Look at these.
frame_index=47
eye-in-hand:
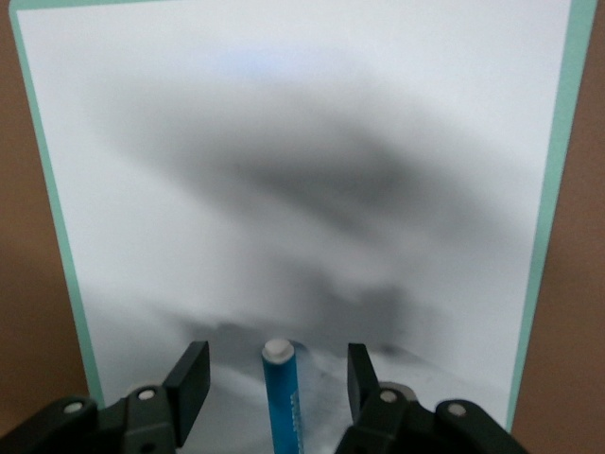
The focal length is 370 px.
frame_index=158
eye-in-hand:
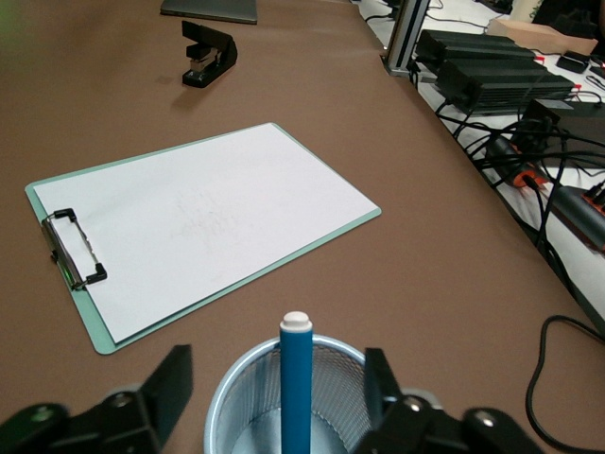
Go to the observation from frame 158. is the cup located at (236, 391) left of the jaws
Yes
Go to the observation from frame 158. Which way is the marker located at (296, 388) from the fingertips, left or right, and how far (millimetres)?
right: 7
